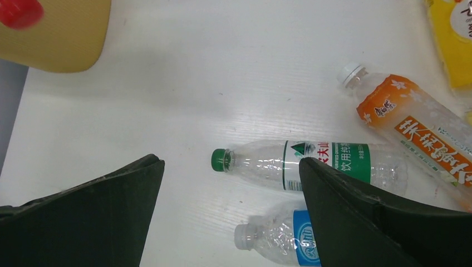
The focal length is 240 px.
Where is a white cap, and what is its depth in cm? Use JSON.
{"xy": [245, 230], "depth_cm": 30.5}
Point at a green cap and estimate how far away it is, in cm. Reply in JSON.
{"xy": [220, 161], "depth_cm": 32.2}
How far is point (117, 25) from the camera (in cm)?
48.2
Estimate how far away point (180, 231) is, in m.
0.376
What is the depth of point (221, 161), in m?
0.322
